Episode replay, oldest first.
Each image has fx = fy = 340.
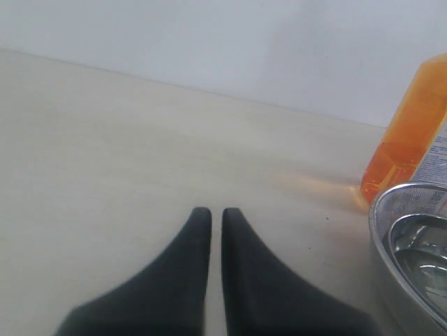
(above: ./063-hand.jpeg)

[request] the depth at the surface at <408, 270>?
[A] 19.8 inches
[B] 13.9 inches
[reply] B
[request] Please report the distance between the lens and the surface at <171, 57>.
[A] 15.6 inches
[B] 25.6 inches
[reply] B
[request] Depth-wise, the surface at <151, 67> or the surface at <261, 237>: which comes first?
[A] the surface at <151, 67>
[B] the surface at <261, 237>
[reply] B
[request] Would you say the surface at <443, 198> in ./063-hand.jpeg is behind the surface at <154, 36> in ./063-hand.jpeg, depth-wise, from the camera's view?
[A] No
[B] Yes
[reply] A
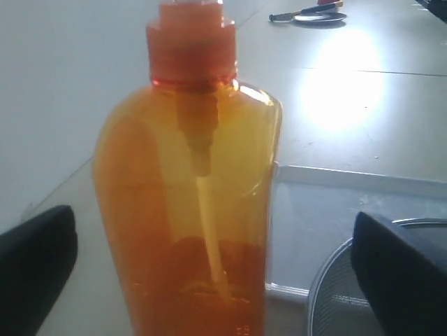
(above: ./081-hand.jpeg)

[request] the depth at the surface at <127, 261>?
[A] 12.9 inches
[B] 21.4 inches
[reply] A
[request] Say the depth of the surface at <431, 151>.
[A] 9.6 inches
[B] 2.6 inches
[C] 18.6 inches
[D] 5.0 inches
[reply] C
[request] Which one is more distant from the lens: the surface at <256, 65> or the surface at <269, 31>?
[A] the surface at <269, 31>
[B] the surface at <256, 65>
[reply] A
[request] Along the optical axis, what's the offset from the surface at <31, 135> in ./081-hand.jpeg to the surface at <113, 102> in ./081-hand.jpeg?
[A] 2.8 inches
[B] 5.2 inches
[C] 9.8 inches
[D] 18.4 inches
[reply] B
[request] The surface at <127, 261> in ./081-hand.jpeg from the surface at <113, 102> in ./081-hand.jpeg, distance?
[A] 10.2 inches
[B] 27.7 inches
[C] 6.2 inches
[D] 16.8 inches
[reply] A
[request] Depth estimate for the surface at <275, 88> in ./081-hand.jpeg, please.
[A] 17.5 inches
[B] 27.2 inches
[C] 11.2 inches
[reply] B
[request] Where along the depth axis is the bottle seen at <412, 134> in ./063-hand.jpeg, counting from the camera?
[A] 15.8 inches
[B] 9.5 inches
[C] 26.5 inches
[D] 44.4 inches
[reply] A
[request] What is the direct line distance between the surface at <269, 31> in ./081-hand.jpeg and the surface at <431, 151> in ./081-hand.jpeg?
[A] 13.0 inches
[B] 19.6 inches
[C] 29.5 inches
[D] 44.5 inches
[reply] C
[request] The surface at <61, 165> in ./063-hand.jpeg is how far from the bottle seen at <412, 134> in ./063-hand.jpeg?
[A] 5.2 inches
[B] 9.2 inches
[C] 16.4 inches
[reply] C
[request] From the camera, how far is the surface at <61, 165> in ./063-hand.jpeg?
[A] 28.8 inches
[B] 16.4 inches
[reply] B
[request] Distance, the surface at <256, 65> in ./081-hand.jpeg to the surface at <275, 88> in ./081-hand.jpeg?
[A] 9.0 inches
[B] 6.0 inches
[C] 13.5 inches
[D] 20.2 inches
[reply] B
